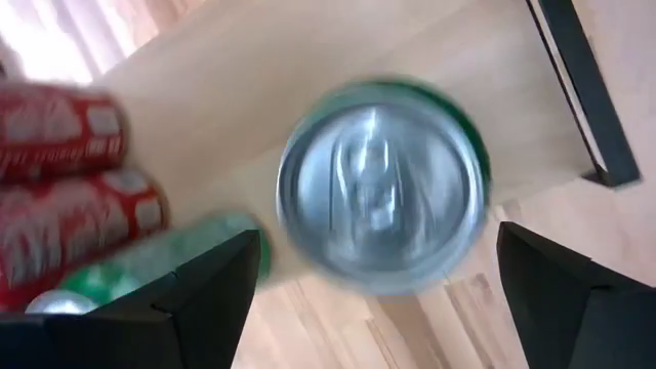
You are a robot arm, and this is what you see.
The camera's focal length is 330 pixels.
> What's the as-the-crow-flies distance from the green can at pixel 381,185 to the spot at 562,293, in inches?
2 in
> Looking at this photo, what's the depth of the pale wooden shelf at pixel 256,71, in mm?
217 mm
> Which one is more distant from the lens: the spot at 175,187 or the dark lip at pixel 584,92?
the spot at 175,187
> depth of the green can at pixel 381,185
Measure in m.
0.09 m
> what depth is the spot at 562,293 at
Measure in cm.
7 cm
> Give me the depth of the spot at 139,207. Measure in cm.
23 cm
